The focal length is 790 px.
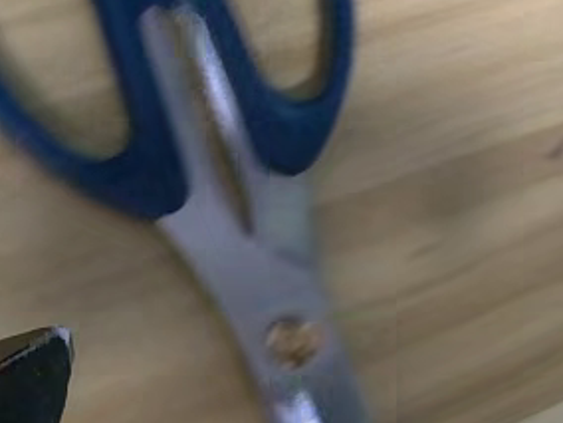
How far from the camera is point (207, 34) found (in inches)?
6.24

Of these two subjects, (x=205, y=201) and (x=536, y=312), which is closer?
(x=205, y=201)

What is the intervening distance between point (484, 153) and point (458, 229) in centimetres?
2.0

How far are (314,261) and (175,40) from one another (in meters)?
0.05

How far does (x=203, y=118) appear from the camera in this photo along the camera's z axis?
155 millimetres

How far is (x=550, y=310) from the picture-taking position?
182mm

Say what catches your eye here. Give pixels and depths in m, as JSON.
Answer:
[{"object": "pivot", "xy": [288, 336], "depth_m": 0.152}]

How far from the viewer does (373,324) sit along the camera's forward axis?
167mm

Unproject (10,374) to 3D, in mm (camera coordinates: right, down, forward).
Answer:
(-29, 18, 82)

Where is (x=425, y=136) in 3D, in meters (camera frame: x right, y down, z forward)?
(0.033, -0.017, 0.180)

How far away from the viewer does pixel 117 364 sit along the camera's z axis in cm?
14.8

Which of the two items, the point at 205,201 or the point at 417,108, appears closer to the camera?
the point at 205,201

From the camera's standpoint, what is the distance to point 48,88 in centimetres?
15.4

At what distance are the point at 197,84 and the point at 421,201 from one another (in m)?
0.06

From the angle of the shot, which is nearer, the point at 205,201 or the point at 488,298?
the point at 205,201

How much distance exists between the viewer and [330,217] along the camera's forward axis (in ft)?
0.56

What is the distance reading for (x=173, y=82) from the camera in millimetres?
154

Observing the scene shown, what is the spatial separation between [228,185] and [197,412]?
45 millimetres
